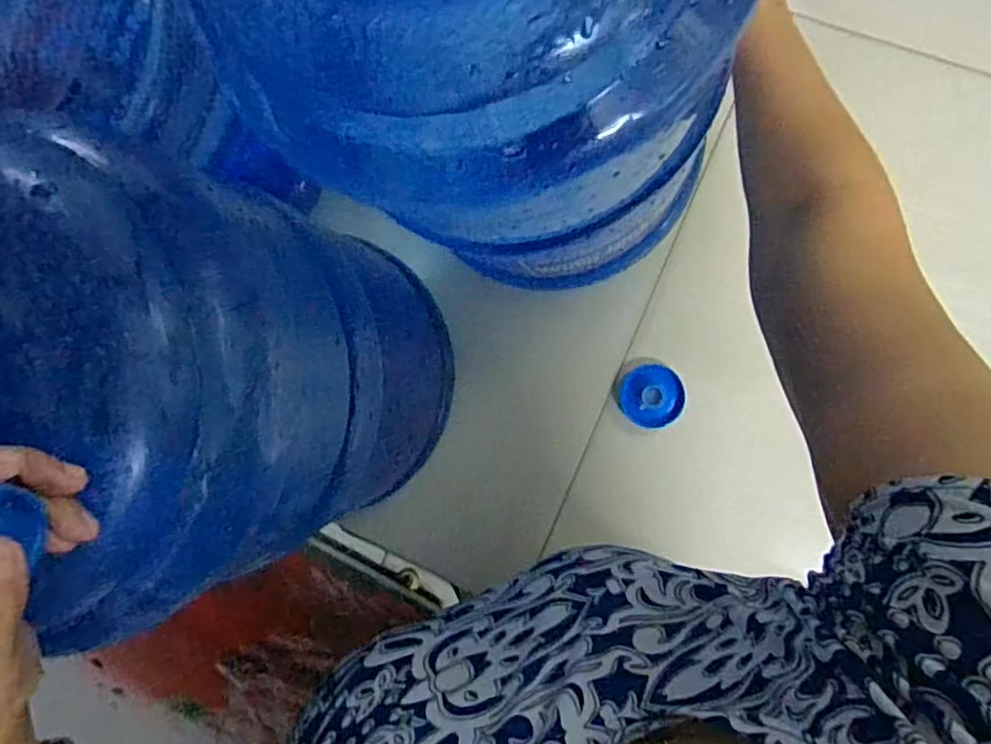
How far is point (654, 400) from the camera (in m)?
0.585
